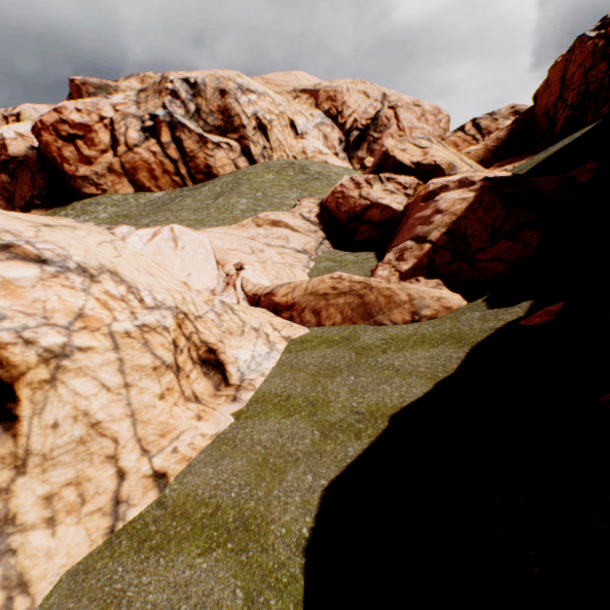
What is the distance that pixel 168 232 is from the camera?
13.4 m

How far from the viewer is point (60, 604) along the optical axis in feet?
16.3

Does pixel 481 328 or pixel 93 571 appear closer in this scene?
pixel 93 571

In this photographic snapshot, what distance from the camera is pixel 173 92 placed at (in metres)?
41.4

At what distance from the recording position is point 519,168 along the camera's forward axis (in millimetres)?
25418

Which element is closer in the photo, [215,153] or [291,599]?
[291,599]

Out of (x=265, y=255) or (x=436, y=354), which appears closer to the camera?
(x=436, y=354)

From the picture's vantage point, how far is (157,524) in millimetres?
5834

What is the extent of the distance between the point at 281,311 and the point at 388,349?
4.66 metres

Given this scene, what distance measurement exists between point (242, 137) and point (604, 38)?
3756 cm

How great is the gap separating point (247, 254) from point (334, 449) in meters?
13.2

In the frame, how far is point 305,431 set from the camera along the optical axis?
7151 mm

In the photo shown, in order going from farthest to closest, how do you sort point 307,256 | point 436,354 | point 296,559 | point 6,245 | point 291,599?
point 307,256, point 436,354, point 6,245, point 296,559, point 291,599

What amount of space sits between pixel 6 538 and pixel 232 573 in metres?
3.54

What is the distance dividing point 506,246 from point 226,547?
12652mm

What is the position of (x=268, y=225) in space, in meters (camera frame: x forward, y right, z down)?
(21.49, -2.36, -5.19)

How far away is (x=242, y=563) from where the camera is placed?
489 cm

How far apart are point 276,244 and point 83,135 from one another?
1435 inches

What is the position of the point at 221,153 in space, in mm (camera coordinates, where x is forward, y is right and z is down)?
(42540, -10825, -19656)

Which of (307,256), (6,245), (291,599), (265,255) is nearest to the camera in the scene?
(291,599)

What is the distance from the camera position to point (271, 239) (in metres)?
20.5

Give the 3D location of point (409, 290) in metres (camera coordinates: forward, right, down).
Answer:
(11.13, 3.53, -0.49)

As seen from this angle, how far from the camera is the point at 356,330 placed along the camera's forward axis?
1081 centimetres
